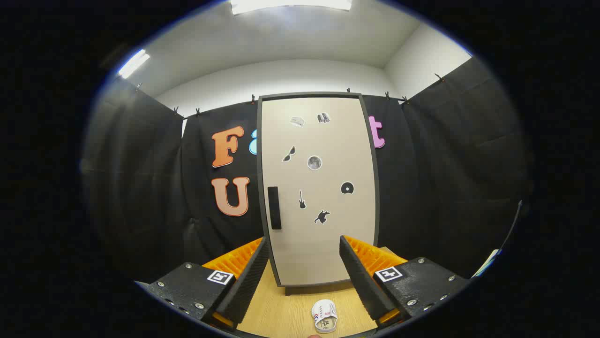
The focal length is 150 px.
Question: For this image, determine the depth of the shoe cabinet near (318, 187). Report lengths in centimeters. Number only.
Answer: 45.0

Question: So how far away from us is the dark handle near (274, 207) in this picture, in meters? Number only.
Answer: 0.430

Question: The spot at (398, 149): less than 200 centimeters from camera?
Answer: Yes

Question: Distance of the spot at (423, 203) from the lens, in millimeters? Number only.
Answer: 914

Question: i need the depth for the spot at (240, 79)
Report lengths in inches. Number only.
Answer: 48.1

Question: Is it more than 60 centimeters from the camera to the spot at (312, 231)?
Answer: No

